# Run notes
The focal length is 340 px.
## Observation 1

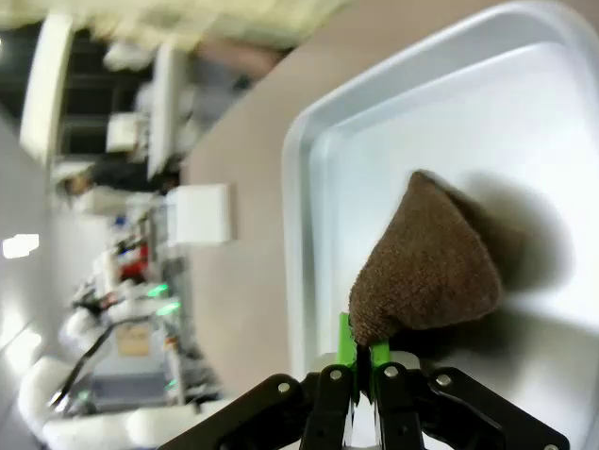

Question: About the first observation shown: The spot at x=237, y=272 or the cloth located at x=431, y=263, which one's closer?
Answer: The cloth located at x=431, y=263.

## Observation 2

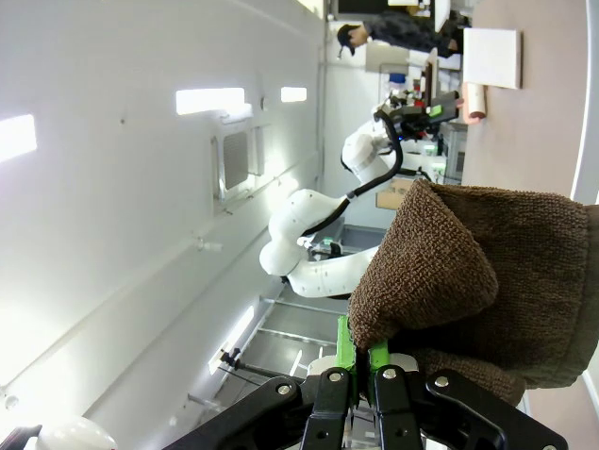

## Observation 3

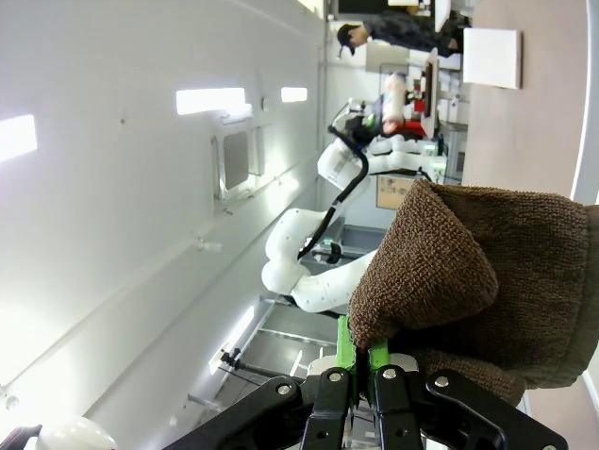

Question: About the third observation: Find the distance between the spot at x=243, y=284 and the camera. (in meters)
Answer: 3.749 metres.

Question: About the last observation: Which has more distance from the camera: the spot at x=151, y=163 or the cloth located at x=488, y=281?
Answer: The spot at x=151, y=163.

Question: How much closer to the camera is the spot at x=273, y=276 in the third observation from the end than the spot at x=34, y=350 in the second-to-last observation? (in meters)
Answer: 0.854 metres.

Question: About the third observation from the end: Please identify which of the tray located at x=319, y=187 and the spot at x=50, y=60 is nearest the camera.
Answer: The tray located at x=319, y=187.

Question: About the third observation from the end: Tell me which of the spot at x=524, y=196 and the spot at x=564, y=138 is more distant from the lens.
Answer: The spot at x=524, y=196.

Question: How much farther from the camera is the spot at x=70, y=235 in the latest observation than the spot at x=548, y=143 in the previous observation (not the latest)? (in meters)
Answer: 1.200 metres.

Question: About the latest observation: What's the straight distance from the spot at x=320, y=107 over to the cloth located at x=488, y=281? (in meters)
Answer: 5.904 metres.

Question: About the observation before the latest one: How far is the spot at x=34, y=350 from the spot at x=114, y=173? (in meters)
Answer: 1.126 metres.

